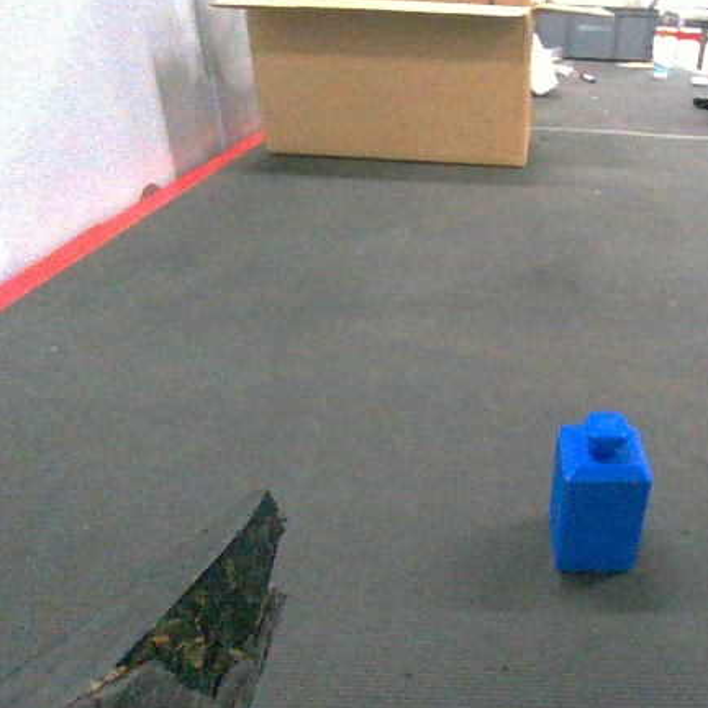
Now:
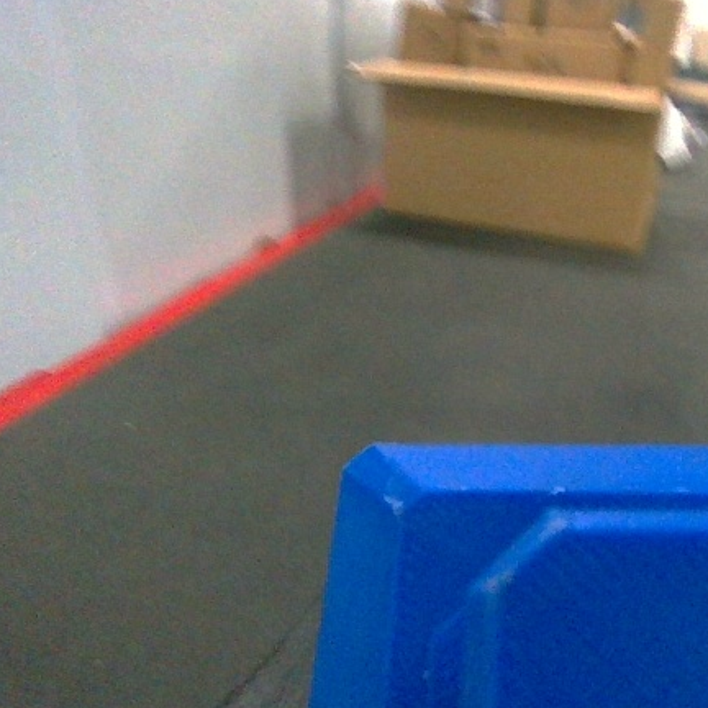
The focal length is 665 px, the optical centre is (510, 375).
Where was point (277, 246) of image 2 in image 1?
[164, 190]
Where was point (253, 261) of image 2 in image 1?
[142, 204]
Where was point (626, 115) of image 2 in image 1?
[496, 31]
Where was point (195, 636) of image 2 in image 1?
[175, 493]
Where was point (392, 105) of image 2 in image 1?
[260, 39]
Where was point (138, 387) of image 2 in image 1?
[51, 317]
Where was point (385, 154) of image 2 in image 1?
[260, 92]
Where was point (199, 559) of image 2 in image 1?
[160, 439]
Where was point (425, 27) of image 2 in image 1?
out of view
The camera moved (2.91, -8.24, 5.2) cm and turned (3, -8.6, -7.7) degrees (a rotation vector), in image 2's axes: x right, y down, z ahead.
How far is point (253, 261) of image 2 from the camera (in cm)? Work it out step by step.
Same point in image 1: (142, 204)
Lens distortion: small
With the camera's turn undone = (142, 204) rotated by (-3, 8.6, 7.7) degrees = (288, 213)
Disparity in y = 213 - 261 = -48 px
Pixels from centre = 213 - 375 = -162 px
Depth = (focal length * move down - pixels from centre * move ahead) / disparity = (665 * (-8.24) - (-162) * 5.2) / (-48) = (-5479.6 - (-842.4)) / (-48) = -4637.2 / (-48) = 96.6 cm
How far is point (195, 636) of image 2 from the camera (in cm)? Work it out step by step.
Same point in image 1: (175, 493)
Lens distortion: small
With the camera's turn undone = (175, 493) rotated by (-3, 8.6, 7.7) degrees = (276, 483)
Disparity in y = 483 - 636 = -153 px
Pixels from centre = 483 - 375 = 108 px
Depth = (focal length * move down - pixels from centre * move ahead) / disparity = (665 * (-8.24) - 108 * 5.2) / (-153) = (-5479.6 - 561.6) / (-153) = -6041.2 / (-153) = 39.5 cm
